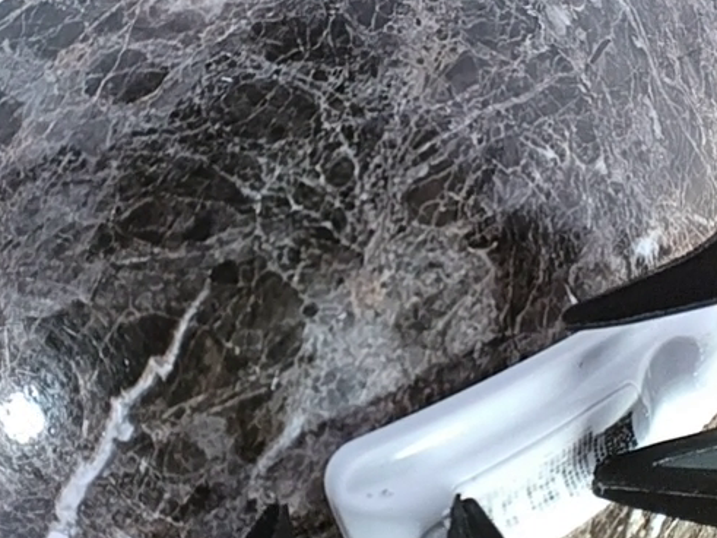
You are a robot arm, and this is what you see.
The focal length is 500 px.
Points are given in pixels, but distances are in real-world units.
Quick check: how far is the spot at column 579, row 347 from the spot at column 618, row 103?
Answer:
8.6 cm.
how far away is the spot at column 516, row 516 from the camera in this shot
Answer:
9.9 cm.
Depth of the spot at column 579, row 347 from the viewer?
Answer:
11.7 cm.
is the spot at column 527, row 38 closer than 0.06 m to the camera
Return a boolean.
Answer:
False
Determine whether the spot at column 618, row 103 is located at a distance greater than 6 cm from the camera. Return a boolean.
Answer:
True
